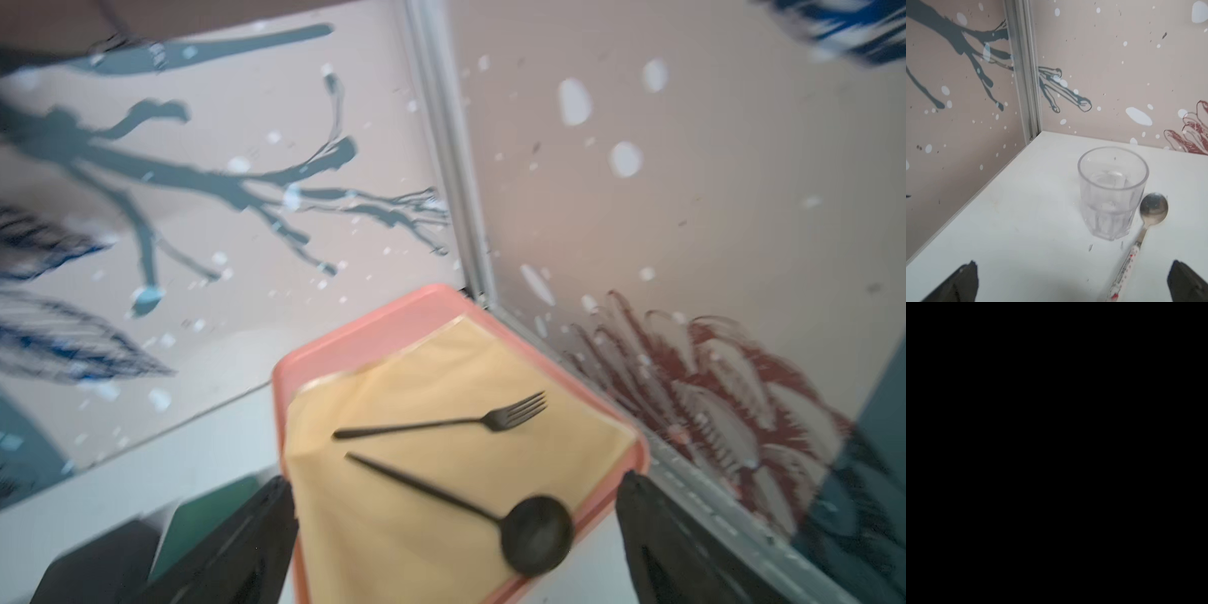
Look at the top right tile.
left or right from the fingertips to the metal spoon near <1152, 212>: right
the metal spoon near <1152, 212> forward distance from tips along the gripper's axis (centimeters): 15.7
